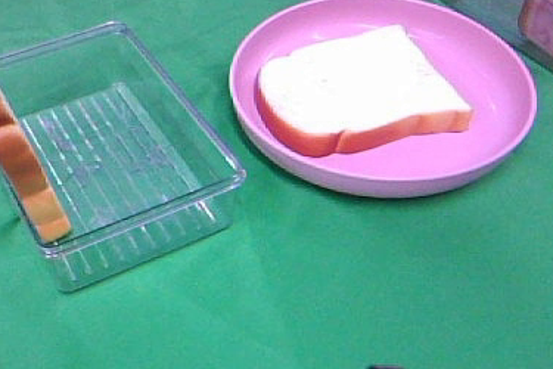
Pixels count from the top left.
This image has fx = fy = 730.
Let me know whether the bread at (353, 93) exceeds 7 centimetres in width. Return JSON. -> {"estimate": true}
